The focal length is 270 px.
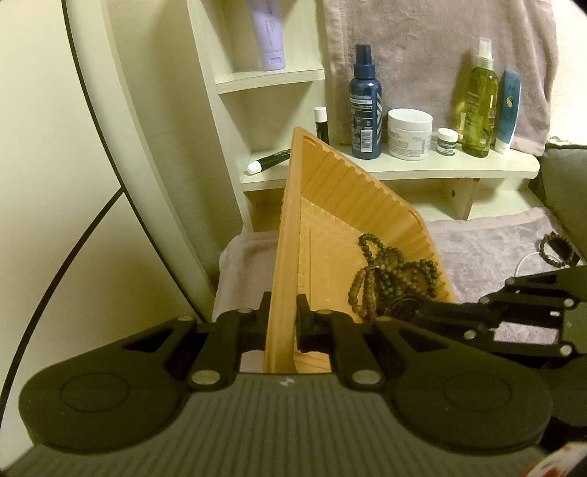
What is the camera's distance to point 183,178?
0.44 metres

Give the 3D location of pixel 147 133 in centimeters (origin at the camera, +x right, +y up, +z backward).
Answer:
(-22.3, 15.9, -37.3)

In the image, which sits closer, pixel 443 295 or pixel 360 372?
pixel 360 372

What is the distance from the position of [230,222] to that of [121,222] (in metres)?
0.20

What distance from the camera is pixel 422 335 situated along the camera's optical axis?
3.01 inches

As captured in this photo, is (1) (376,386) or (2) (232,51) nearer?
(1) (376,386)

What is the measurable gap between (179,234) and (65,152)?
0.26 m

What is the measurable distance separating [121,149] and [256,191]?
0.735 ft

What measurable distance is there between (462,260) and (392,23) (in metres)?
0.32

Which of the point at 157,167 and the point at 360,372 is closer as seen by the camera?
the point at 360,372

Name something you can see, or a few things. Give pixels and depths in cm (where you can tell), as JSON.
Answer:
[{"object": "orange ribbed plastic tray", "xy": [330, 205], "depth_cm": 31.6}, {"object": "mauve blanket", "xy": [495, 239], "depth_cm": 32.1}, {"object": "blue spray bottle", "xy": [364, 102], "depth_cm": 29.2}, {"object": "cream shelf", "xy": [403, 169], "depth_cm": 31.7}, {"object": "lilac tube", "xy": [267, 33], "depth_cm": 24.0}, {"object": "beaded bracelet", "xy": [555, 250]}]

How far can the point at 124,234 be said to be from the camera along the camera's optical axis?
386 millimetres

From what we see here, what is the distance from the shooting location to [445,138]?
1.046ft

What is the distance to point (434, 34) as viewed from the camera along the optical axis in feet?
0.82

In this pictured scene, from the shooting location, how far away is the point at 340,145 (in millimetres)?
375

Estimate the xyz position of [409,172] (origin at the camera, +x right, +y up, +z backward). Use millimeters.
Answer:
(155, 77, -315)

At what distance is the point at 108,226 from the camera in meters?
0.35

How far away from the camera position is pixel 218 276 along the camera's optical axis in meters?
0.60
